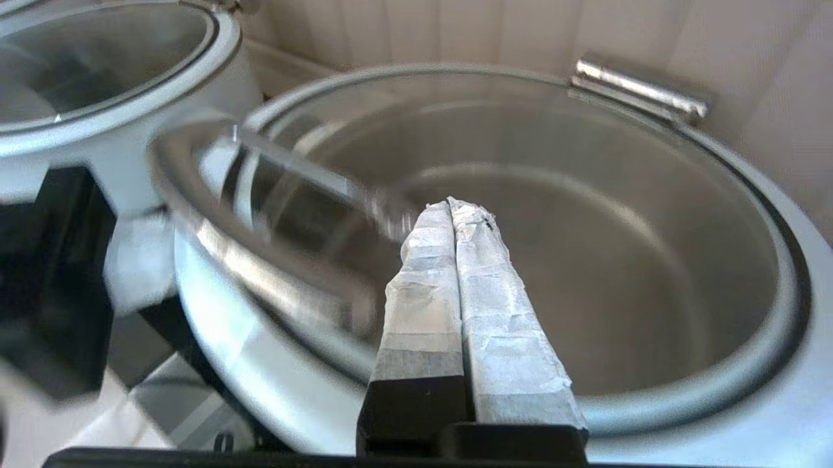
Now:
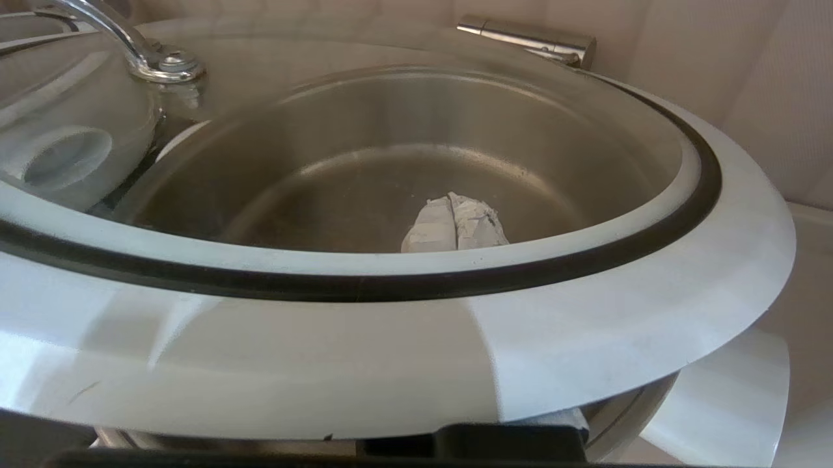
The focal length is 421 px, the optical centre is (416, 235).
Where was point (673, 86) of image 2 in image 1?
[790, 149]
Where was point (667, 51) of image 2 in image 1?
[792, 116]
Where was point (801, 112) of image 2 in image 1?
out of view
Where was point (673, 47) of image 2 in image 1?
[800, 114]
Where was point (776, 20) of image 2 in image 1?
out of view
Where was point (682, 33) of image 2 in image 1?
[813, 102]
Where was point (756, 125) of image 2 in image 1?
out of view
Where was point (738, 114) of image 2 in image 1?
out of view
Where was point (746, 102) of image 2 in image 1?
out of view
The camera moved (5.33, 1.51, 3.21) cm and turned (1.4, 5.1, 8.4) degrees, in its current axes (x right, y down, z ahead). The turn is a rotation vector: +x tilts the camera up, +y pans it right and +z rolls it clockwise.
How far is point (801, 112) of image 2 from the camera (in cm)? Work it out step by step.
Same point in image 1: out of view, so can't triangulate
Depth ≈ 27.9 cm
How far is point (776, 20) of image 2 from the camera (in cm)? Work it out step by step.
Same point in image 1: out of view, so can't triangulate
Depth ≈ 25.3 cm
